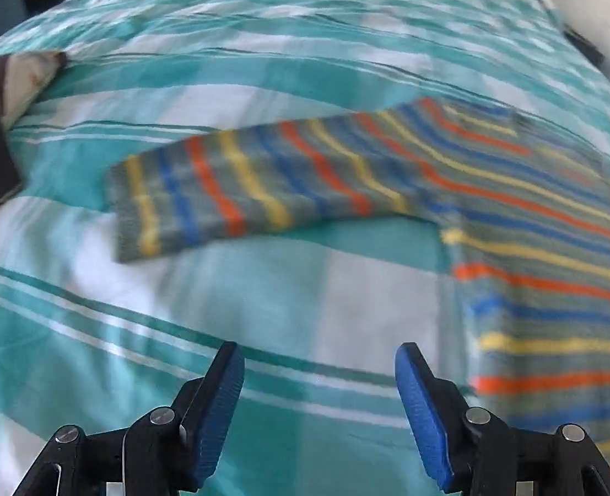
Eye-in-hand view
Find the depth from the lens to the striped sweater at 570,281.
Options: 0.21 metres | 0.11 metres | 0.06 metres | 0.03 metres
0.21 metres
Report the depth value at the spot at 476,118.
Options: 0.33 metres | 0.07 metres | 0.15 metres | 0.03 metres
0.33 metres
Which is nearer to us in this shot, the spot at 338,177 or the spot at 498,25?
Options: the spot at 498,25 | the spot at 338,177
the spot at 338,177
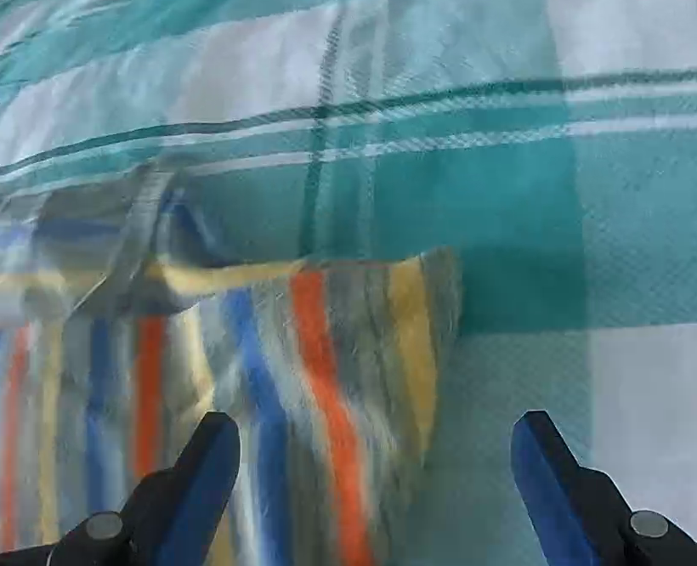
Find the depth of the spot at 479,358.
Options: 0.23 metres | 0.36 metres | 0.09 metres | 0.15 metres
0.15 metres
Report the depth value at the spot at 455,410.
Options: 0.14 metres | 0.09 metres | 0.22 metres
0.14 metres
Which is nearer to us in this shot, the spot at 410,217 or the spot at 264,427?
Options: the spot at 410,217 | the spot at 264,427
the spot at 264,427
